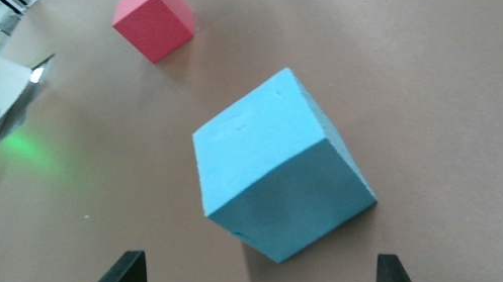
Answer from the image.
the block at (x=282, y=181) vertical offset from gripper line, tool frame: 0.033 metres up.
fingertip plane to the block at (x=282, y=181): 0.007 metres.
the block at (x=282, y=181) left/right from fingers: 0.007 metres to the right.
